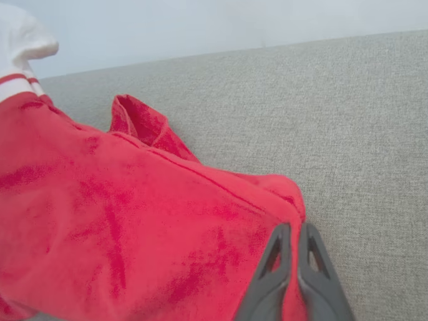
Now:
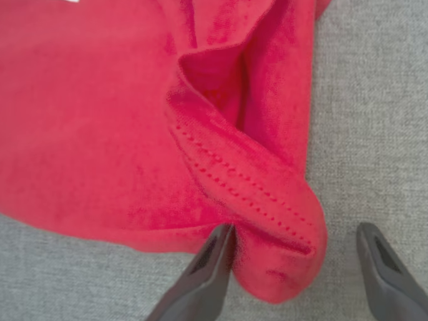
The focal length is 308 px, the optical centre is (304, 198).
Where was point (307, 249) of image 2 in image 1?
moved
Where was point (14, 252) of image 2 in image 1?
out of view
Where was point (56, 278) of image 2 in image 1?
out of view
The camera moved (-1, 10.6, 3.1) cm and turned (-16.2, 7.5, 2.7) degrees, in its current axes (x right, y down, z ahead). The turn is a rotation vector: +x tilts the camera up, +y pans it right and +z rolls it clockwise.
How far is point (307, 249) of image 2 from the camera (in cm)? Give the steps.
Match in image 1: it moved, so can't triangulate
Estimated depth ≈ 8.9 cm
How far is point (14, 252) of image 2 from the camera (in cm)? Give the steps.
Match in image 1: out of view, so can't triangulate
Estimated depth ≈ 11.5 cm
